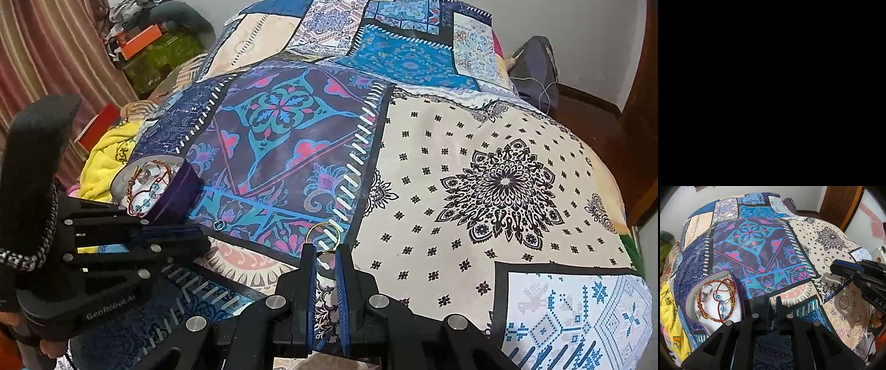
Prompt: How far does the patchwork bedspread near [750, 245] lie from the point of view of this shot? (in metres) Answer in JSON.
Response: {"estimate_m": 0.165}

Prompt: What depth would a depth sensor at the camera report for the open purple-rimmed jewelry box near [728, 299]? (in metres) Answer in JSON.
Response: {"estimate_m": 0.095}

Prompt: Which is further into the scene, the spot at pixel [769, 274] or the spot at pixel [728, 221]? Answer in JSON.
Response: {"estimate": "spot at pixel [728, 221]"}

